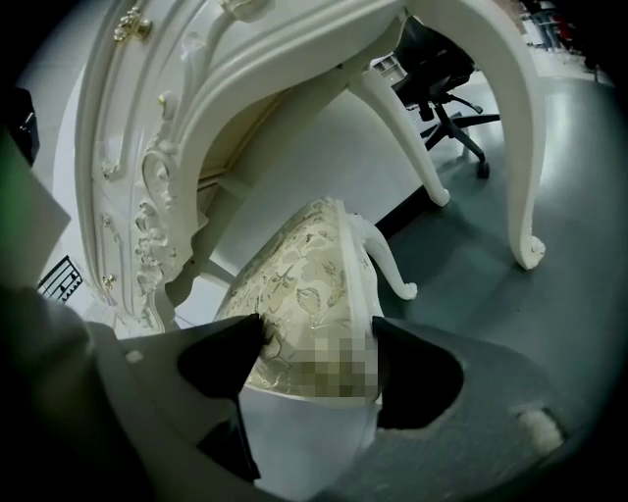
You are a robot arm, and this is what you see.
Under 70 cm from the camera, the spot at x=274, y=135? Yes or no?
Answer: Yes.
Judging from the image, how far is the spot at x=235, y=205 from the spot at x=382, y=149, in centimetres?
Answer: It's about 51.1 cm.
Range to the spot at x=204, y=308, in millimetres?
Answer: It's roughly 886 mm from the lens.
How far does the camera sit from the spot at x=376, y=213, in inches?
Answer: Somewhere near 21.8 in.
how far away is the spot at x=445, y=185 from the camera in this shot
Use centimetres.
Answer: 49.0 cm or so.
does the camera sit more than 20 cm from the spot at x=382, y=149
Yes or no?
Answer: Yes.
